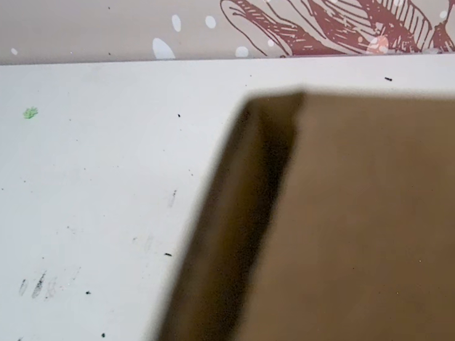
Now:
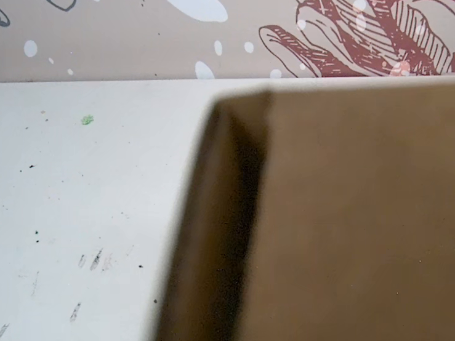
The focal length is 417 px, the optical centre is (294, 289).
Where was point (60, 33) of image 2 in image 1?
out of view
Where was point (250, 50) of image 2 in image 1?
[212, 25]
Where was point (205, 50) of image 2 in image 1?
[162, 26]
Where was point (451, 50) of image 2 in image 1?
[433, 23]
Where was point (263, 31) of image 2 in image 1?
[225, 4]
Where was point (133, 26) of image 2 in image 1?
[79, 0]
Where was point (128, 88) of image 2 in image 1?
[77, 73]
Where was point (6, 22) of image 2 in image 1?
out of view
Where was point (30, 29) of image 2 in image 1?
out of view
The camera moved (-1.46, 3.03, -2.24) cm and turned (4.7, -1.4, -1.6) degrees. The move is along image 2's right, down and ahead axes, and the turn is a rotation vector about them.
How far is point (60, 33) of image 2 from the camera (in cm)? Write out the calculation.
Match in image 1: out of view, so can't triangulate
Estimated depth: about 42.1 cm
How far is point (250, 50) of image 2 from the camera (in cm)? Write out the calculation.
Match in image 1: (212, 25)
Lens distortion: small, but non-square pixels can throw off triangulation
Estimated depth: about 40.7 cm
